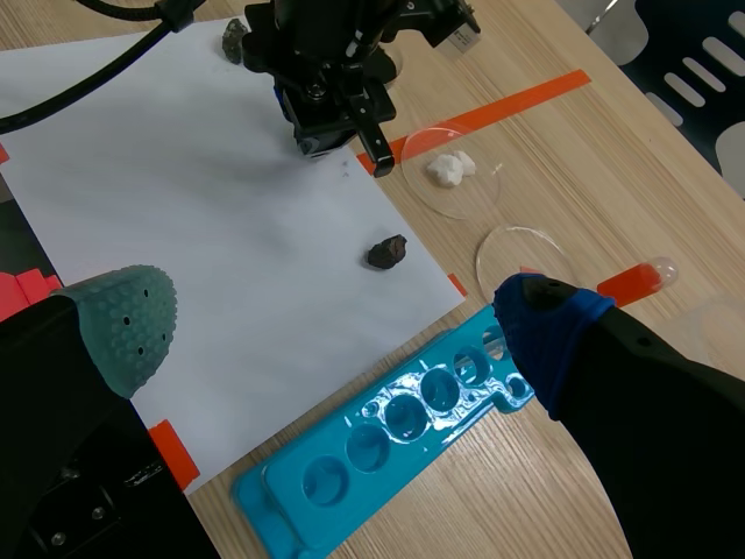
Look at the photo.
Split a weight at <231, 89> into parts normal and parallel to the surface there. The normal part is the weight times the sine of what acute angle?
90°.
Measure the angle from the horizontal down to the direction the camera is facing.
60°.
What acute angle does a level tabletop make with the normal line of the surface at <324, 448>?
86°.
